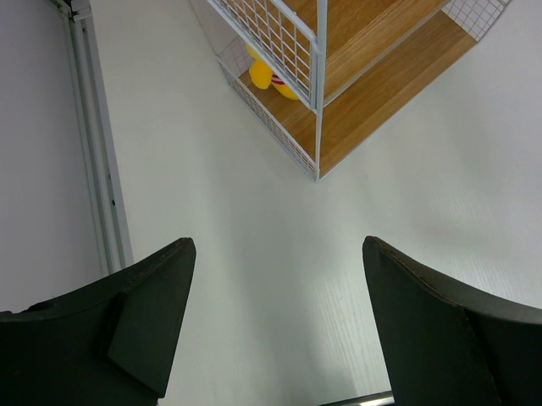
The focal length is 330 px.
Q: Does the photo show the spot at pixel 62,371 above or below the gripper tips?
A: below
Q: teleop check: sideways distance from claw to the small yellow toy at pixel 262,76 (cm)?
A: 1.9 centimeters to the left
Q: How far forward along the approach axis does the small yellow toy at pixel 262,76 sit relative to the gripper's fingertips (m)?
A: 0.292 meters
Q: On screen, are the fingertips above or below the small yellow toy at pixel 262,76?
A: below
